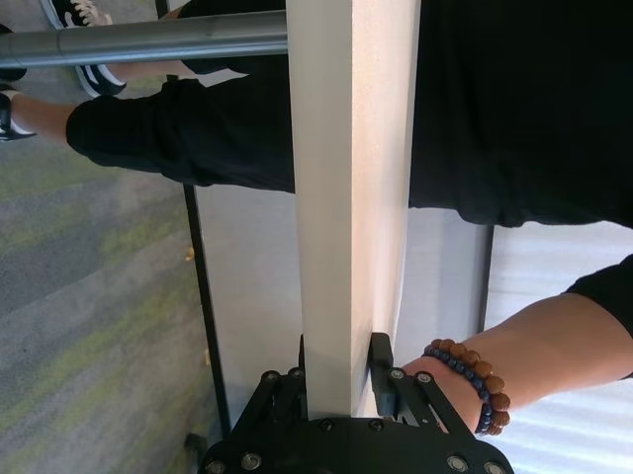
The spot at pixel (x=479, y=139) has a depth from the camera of 16 inches.
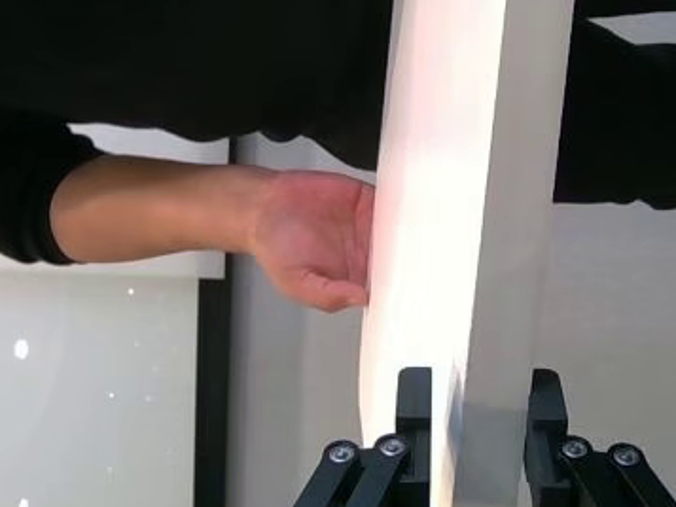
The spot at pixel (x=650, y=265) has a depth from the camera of 51 inches.
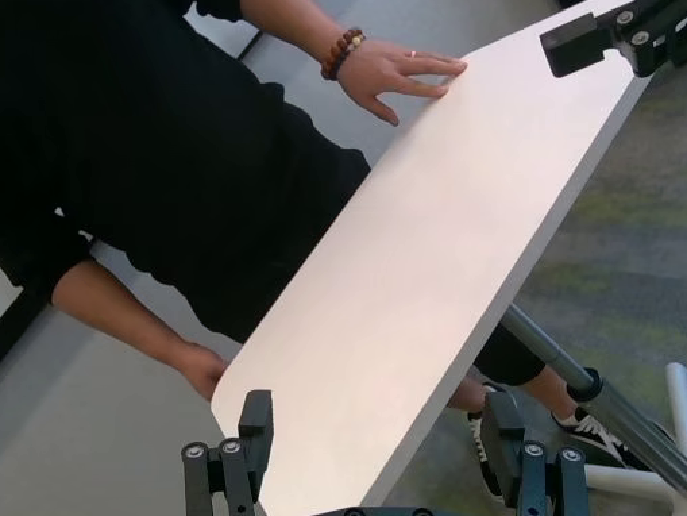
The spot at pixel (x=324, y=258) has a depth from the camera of 27 inches.
